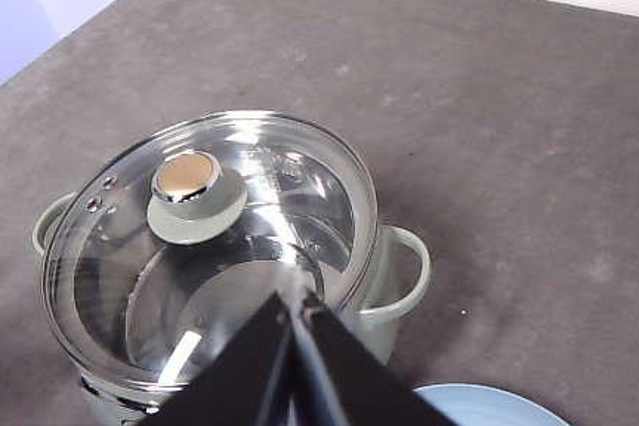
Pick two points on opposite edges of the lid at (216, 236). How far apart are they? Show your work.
Actual size: about 23.7 cm
Edge pixels: (51, 314), (363, 167)
Apparent size = sqrt((363 - 51)^2 + (314 - 167)^2) = 345 px
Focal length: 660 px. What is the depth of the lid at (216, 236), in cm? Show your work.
Distance = focal length * actual size / apparent size = 660 * 23.7 / 345 = 45.3 cm
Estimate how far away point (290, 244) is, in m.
0.57
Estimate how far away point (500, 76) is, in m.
0.72
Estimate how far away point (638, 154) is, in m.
0.60
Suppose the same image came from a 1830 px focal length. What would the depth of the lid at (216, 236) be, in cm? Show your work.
Distance = focal length * actual size / apparent size = 1830 * 23.7 / 345 = 125.7 cm
